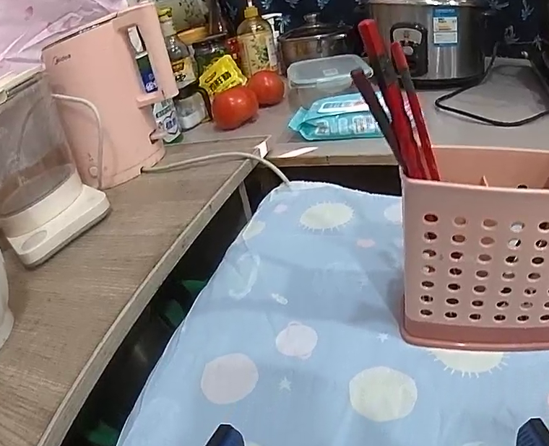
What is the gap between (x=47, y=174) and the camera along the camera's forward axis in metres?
0.530

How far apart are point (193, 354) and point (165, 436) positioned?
0.260ft

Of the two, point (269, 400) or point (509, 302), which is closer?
point (509, 302)

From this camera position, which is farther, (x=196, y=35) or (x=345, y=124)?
(x=196, y=35)

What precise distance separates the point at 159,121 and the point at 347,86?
33.2cm

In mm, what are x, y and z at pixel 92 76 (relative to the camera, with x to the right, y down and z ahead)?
(-260, -210, 564)

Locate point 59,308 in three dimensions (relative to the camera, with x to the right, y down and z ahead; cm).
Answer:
(-22.3, 7.4, 41.1)

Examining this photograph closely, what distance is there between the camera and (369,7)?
2.640ft

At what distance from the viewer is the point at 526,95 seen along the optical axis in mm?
745

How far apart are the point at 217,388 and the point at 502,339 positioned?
0.752 feet

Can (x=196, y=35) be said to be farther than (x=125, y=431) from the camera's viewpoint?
Yes

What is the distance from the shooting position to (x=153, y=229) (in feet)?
1.614

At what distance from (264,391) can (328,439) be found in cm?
6.5

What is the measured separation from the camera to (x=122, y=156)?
0.630 meters

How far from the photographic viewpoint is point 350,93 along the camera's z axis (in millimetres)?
755

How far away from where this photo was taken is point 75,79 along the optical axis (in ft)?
1.831

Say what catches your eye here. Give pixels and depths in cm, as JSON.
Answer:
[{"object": "rice cooker", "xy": [427, 23], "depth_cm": 73.6}, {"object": "pink kettle", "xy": [115, 91], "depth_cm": 59.3}, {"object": "pink perforated utensil holder", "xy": [521, 265], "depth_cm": 26.5}, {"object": "blue cloth-covered table", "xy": [305, 299], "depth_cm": 39.5}]

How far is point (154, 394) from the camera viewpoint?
344mm
